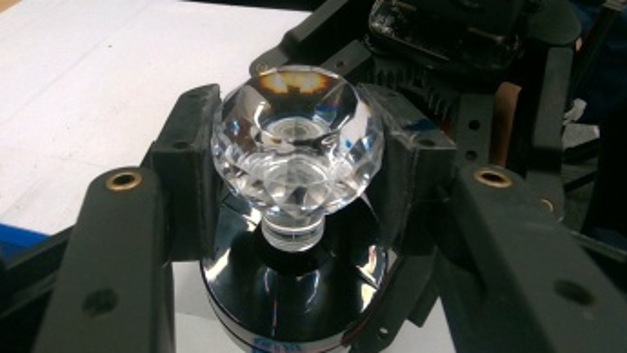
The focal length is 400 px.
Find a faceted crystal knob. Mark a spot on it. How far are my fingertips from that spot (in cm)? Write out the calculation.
Where the fingertips would meet: at (285, 127), depth ≈ 10.8 cm
Faceted crystal knob: at (297, 126), depth ≈ 8.1 cm
Ahead = object depth - fingertip depth = 8.1 - 10.8 = -2.7 cm
Right of the fingertips ≈ 0.1 cm
Down from the fingertips ≈ 0.1 cm
Distance = √(ahead² + right² + down²) = √((-2.7)² + 0.1² + 0.1²) = 2.7 cm
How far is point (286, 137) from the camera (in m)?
0.079
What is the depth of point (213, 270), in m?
0.108
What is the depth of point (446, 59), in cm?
12.6
